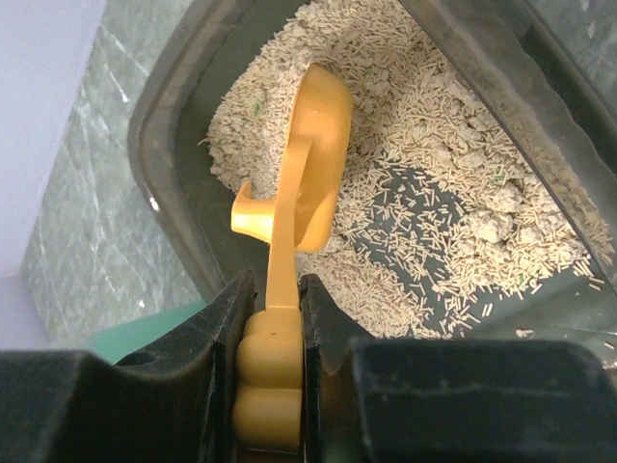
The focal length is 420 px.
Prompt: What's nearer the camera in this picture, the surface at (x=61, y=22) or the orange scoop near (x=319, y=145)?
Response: the orange scoop near (x=319, y=145)

